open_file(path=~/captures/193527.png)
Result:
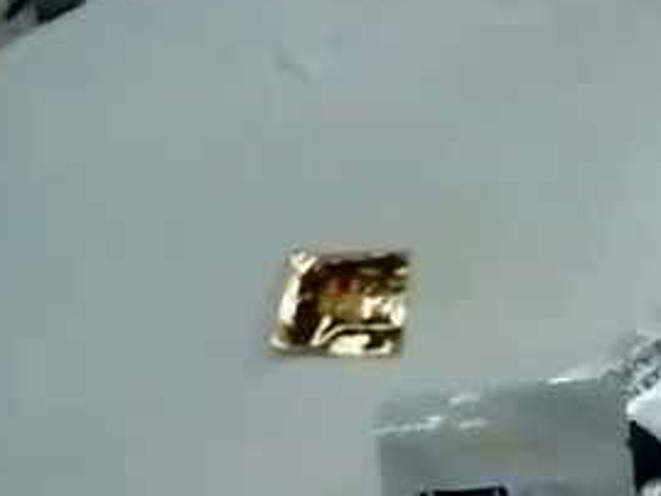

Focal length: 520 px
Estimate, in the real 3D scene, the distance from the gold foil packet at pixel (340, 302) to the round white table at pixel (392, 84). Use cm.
21.0
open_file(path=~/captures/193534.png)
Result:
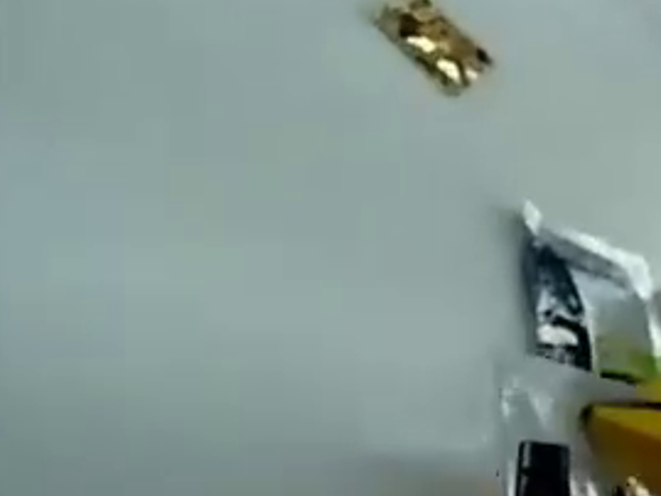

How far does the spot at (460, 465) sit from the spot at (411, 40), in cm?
20.2
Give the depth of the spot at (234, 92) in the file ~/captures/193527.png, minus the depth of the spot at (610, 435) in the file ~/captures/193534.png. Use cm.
30.1
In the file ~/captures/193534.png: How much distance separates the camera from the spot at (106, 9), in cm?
17.3
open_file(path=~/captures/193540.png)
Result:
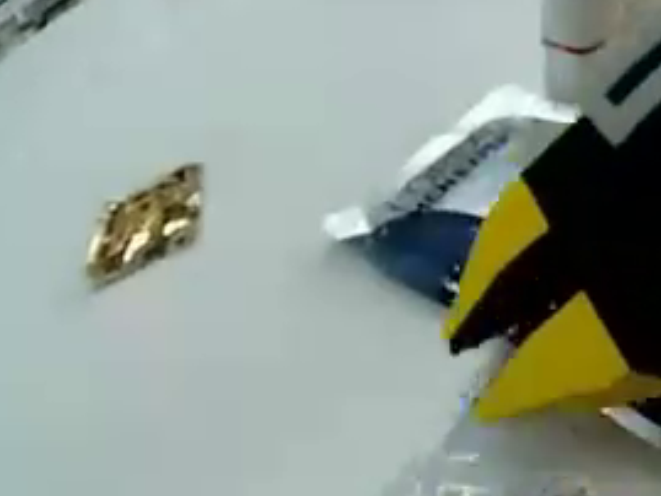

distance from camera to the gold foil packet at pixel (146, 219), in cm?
24.4
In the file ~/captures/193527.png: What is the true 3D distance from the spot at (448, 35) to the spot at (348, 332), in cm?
32.7
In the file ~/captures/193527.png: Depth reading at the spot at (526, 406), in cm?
11.4
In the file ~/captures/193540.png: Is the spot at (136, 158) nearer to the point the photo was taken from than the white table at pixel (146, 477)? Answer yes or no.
No.
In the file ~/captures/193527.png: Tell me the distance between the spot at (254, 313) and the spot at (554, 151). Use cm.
21.4
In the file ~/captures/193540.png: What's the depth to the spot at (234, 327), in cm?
18.3
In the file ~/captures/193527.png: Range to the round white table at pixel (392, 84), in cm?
39.7
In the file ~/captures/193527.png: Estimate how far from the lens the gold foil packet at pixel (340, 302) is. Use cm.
26.1
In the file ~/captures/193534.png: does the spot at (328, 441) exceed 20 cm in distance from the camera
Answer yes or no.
No.
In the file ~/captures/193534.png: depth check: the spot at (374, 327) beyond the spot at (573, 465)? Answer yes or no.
Yes.
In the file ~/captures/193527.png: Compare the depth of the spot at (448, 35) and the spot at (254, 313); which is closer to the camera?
spot at (254, 313)
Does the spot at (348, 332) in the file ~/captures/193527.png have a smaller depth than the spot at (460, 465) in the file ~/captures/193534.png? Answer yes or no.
No.
